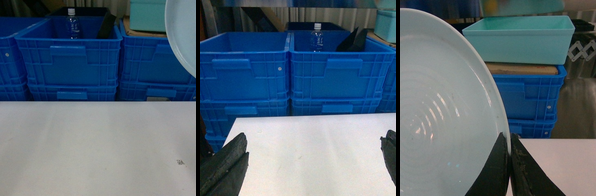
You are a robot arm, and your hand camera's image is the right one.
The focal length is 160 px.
Question: Which is nearer in depth, the blue tray seen at (510,96) or the surface at (492,186)? Tell me briefly.
Answer: The closer one is the surface at (492,186).

Question: Which is nearer in depth, the surface at (415,93) or the surface at (545,124)? Tell me briefly.
Answer: The closer one is the surface at (415,93).

Question: Which is nearer in depth, the surface at (416,109) or the surface at (487,47)? Tell me briefly.
Answer: The closer one is the surface at (416,109).

Question: Which is nearer in depth, the surface at (512,75) or the surface at (470,141)? Tell me briefly.
Answer: The closer one is the surface at (470,141).

